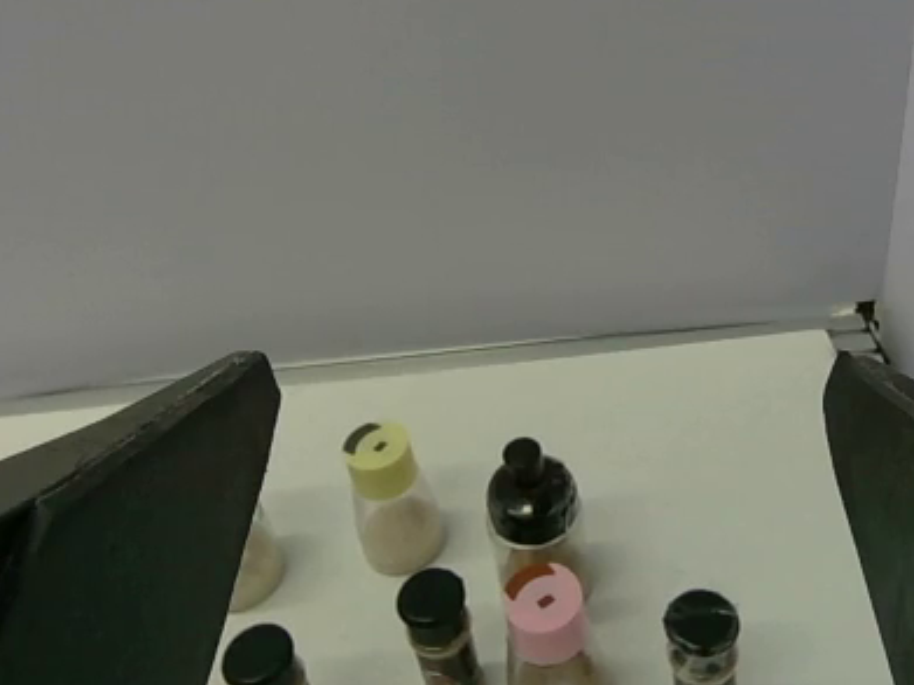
Question: How far are the pincers' tips from the rounder black-capped jar @ (262, 672)?
Answer: 44.3 centimetres away.

Question: Check the distance from my fingertips to the pink-capped jar @ (559, 679).
Answer: Around 44.7 centimetres, I'd say.

